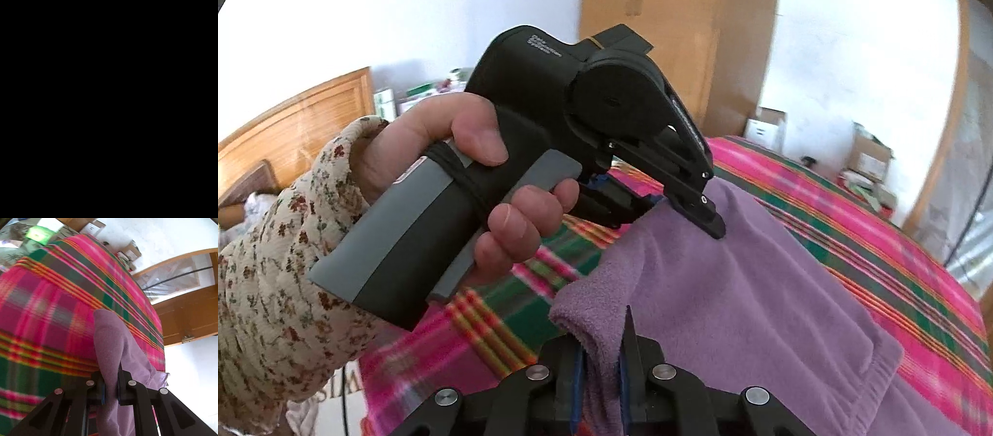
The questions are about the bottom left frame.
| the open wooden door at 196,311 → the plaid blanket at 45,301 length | 68.5 inches |
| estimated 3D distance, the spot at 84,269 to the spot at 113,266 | 7.1 inches |
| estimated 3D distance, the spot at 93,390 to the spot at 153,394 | 1.9 inches |
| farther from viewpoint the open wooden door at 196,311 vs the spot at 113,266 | the open wooden door at 196,311 |
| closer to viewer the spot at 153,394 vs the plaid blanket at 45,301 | the spot at 153,394 |
